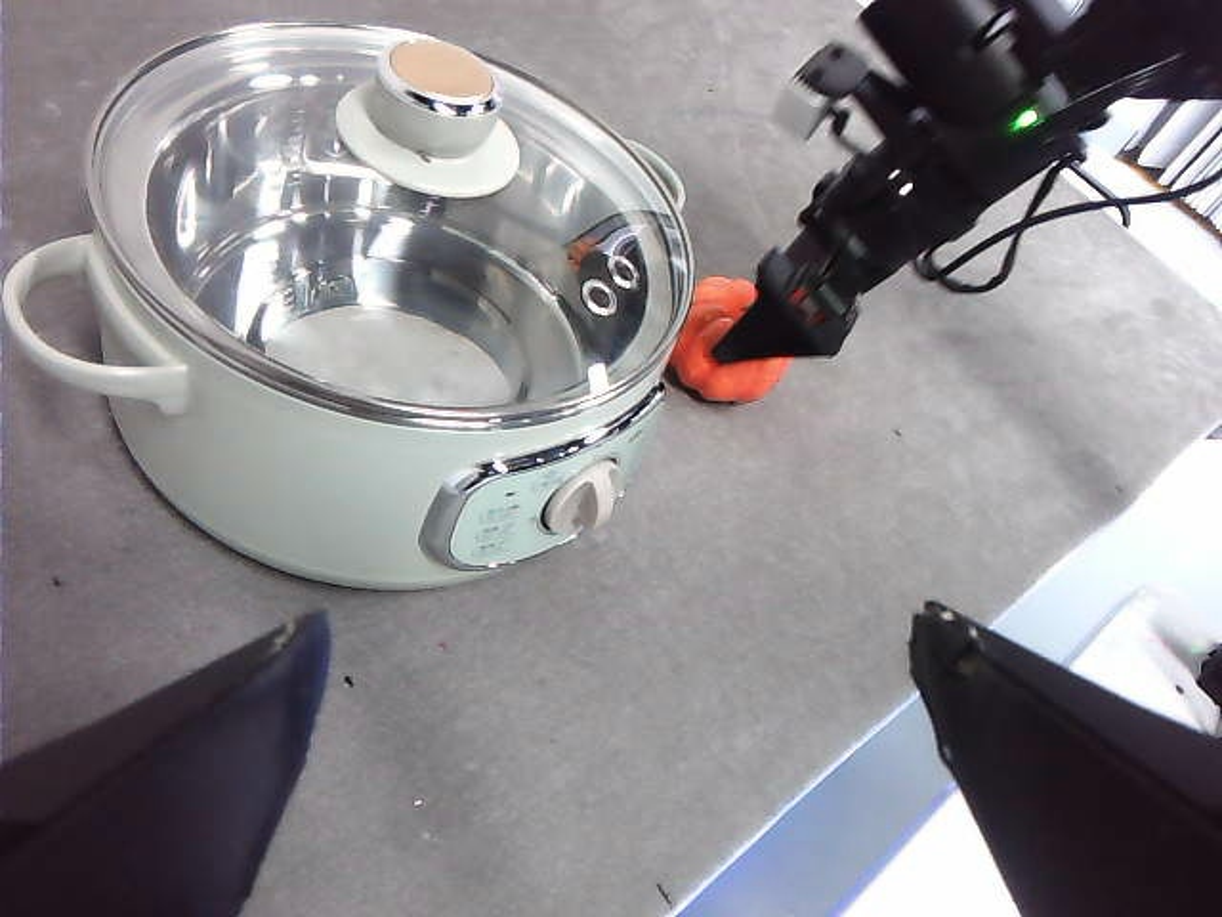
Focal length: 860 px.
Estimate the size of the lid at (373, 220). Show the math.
Real size ≈ 23.7 cm
Edges: (96, 128), (681, 323)
Size in the image = √((681 - 96)² + (323 - 128)²) = 617 px
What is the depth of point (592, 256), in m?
0.436
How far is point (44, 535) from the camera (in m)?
0.371
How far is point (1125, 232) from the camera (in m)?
0.901
